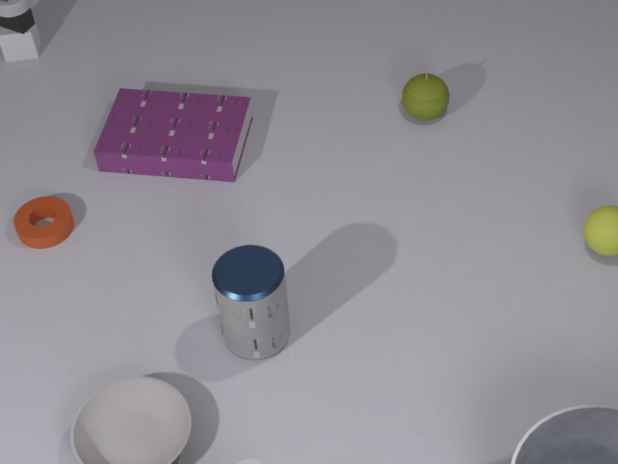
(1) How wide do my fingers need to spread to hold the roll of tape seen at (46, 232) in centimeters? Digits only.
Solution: 7
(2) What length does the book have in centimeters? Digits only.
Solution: 18
